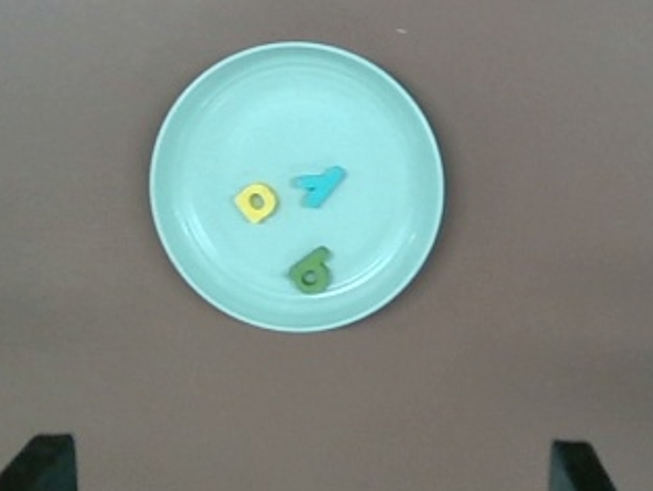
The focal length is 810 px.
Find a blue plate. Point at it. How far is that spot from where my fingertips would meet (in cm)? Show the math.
Where the fingertips would meet: at (320, 458), depth ≈ 16.4 cm
Blue plate: at (306, 121), depth ≈ 55.6 cm
Forward = object depth - fingertip depth = 55.6 - 16.4 = 39.2 cm
Right of the fingertips ≈ -3.5 cm
Down from the fingertips ≈ -9.0 cm
Total distance = sqrt(forward^2 + right^2 + down^2) = sqrt(39.2^2 + (-3.5)^2 + (-9.0)^2) = 40.4 cm
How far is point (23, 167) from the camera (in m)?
0.576
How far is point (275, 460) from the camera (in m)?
0.598
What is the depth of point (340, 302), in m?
0.565
